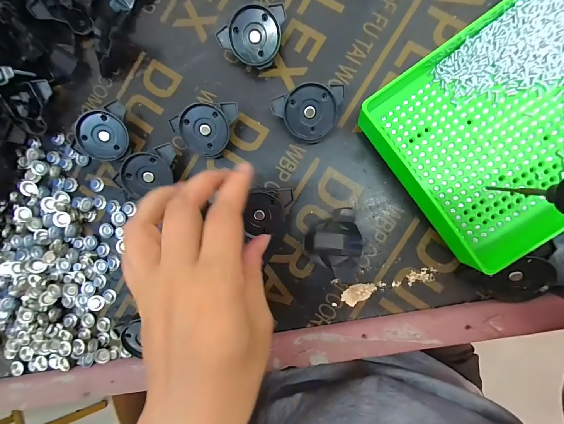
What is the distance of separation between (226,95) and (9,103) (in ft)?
0.68

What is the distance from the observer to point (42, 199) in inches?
10.02

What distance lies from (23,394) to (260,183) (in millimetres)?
313

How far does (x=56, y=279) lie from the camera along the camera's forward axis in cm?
25.3

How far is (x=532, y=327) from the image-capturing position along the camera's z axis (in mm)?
201

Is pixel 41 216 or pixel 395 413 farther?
pixel 41 216

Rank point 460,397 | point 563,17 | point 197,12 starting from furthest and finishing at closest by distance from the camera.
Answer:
1. point 460,397
2. point 197,12
3. point 563,17

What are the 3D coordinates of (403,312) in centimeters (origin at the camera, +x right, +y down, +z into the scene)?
(10.3, 8.5, 22.1)

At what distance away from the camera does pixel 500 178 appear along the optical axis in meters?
0.20

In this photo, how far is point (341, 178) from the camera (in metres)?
0.23

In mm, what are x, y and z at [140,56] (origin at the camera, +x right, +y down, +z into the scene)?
(-137, -150, 252)

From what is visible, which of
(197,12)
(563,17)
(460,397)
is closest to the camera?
(563,17)

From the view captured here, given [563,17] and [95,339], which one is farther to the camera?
[95,339]

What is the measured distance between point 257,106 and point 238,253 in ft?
0.50

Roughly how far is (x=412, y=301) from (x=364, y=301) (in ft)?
0.13

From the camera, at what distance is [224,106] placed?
222mm

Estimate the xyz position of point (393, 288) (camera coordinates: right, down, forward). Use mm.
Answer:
(96, 65, 223)

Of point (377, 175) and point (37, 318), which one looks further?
point (37, 318)

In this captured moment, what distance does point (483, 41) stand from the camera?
194mm

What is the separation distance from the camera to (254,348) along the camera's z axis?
0.14 meters

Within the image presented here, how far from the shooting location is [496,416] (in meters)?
0.26

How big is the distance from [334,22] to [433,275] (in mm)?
234

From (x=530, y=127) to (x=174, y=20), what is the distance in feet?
1.03
